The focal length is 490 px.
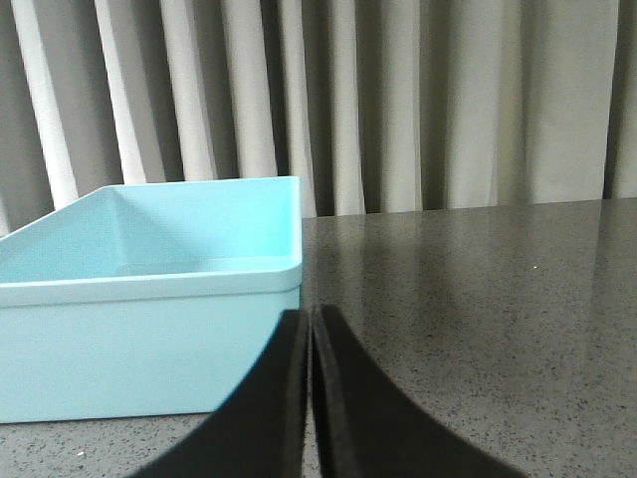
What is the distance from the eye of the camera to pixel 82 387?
312 mm

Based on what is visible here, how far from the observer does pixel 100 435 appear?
0.31m

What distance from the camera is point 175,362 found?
0.31m

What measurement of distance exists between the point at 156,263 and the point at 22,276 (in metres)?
0.20

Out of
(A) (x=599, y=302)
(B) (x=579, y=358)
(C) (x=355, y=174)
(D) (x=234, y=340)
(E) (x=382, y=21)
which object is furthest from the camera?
(C) (x=355, y=174)

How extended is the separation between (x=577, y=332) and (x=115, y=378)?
1.155ft

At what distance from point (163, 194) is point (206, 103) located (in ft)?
0.77

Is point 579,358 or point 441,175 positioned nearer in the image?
point 579,358

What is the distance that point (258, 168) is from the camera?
793 mm

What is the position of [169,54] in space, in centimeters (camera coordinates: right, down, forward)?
(-22.6, -24.6, 74.4)

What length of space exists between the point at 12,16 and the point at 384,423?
0.88 meters

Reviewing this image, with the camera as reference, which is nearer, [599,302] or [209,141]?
[599,302]

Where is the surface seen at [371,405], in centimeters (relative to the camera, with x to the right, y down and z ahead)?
(0.8, 2.8, 7.3)

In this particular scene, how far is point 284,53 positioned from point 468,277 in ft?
1.44

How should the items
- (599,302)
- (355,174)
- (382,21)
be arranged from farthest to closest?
1. (355,174)
2. (382,21)
3. (599,302)

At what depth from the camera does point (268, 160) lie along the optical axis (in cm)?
79.3

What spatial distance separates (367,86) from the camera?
0.77m

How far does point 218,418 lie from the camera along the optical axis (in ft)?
0.23

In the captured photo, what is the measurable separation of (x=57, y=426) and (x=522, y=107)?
0.74 metres

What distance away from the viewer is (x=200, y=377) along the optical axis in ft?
1.03

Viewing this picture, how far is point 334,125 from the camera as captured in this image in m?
0.78

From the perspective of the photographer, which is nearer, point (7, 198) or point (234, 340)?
point (234, 340)

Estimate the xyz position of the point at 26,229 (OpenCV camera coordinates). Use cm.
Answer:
(-25.2, 1.1, 42.4)
